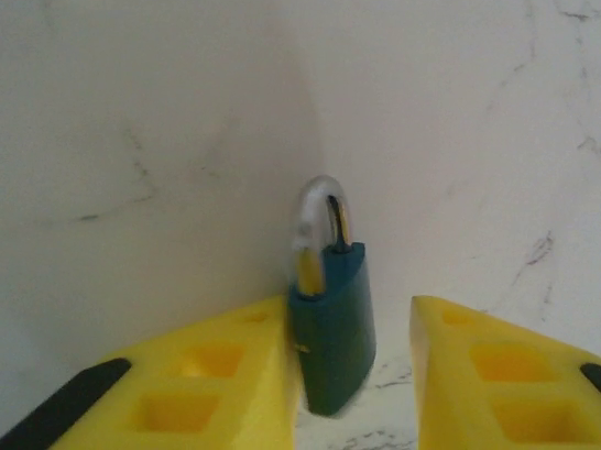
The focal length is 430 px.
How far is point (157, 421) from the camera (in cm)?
6.2
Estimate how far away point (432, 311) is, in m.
0.08
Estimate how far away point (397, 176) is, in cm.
10.0
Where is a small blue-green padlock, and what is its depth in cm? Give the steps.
Location: (331, 318)
Endpoints: (315, 177), (341, 408)
Span in pixels = √((341 - 315)² + (408 - 177)²) = 232 px
Actual span ≈ 4.8 cm
Distance from the camera = focal length × actual span / span in pixels = 430 × 4.8 / 232 = 8.9 cm
